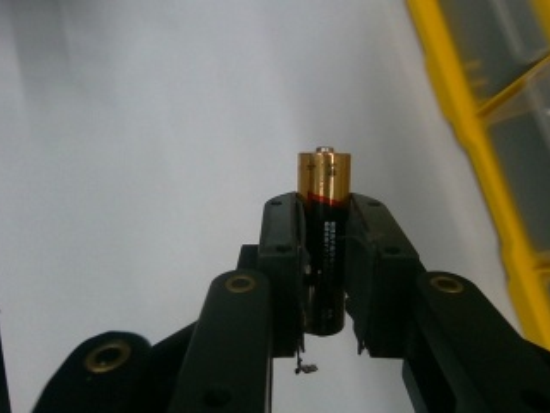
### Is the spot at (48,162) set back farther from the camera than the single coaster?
Single coaster not visible.

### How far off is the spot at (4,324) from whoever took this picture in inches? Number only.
10.7

